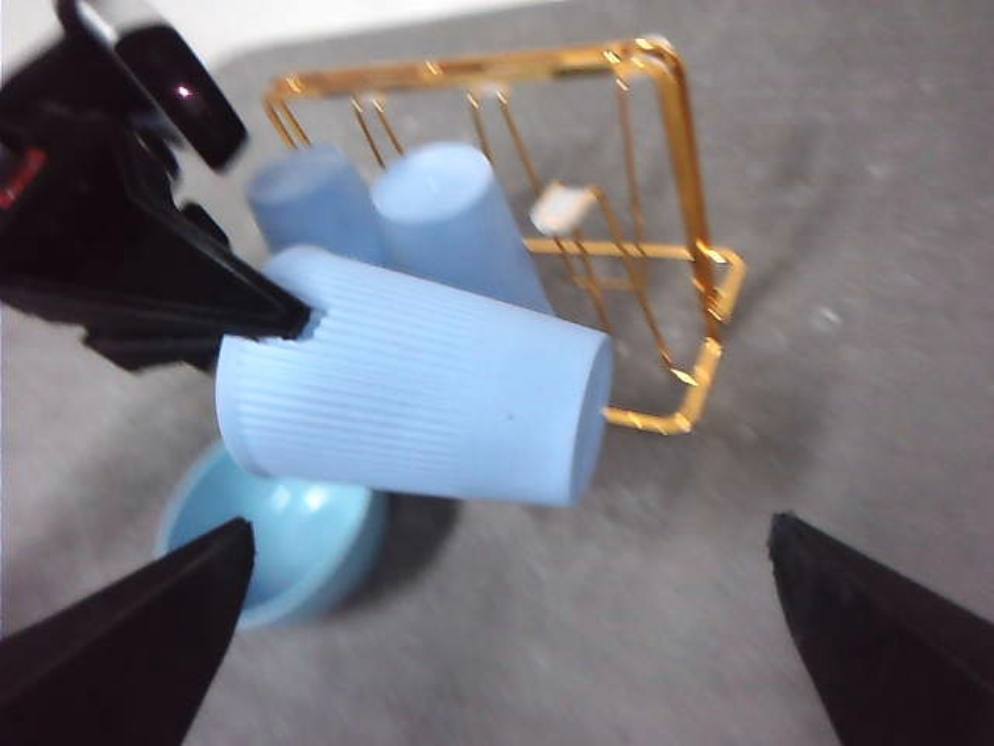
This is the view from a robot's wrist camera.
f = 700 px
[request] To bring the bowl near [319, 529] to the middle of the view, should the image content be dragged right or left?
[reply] right
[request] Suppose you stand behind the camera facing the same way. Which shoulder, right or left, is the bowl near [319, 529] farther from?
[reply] right
